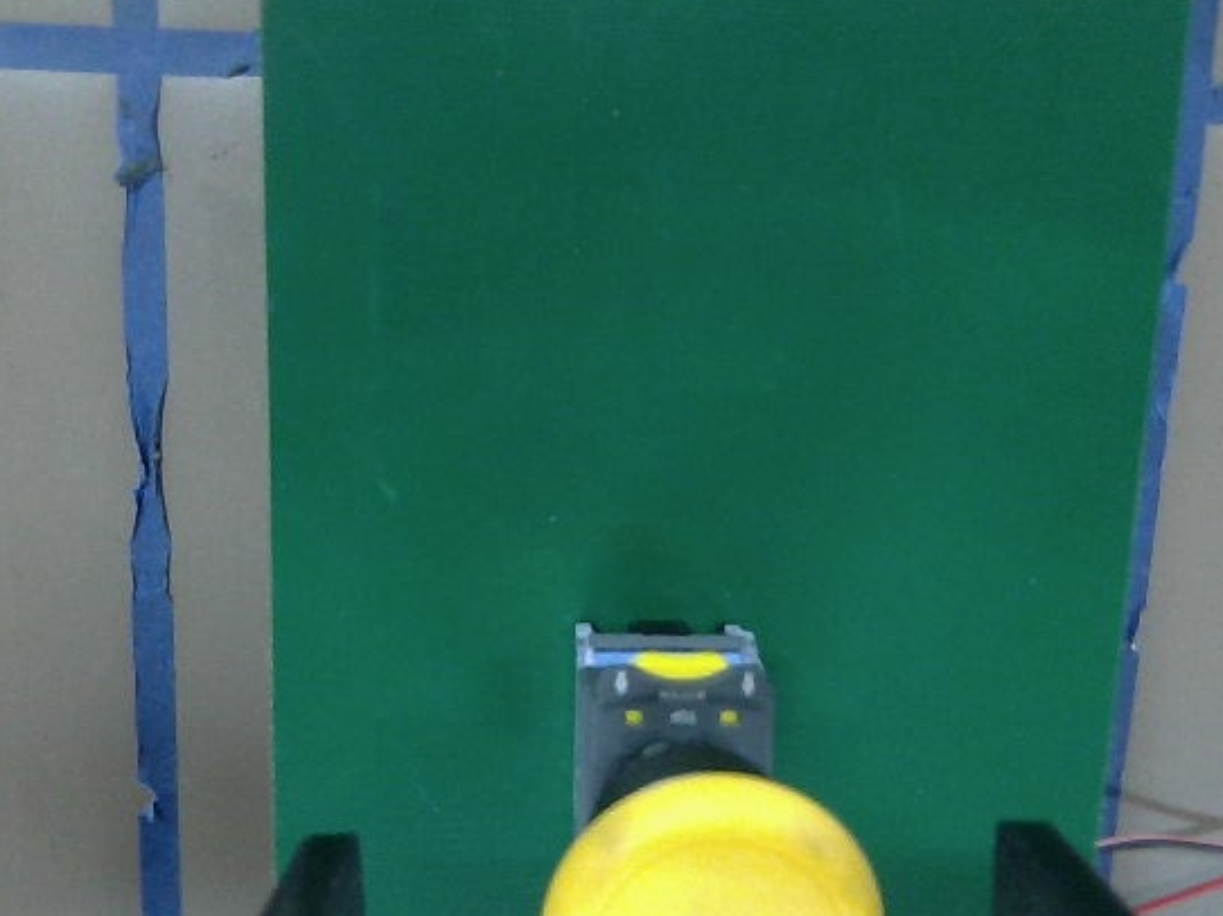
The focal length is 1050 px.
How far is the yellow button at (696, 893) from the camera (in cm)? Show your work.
Actual size ≈ 4.5 cm
Edge pixels: (549, 893), (878, 893)
Size in pixels = 878 - 549 = 329 px
Distance from the camera = focal length * actual size / size in pixels = 1050 * 4.5 / 329 = 14.4 cm
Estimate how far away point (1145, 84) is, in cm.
17.3
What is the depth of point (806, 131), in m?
0.173
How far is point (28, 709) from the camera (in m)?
0.259
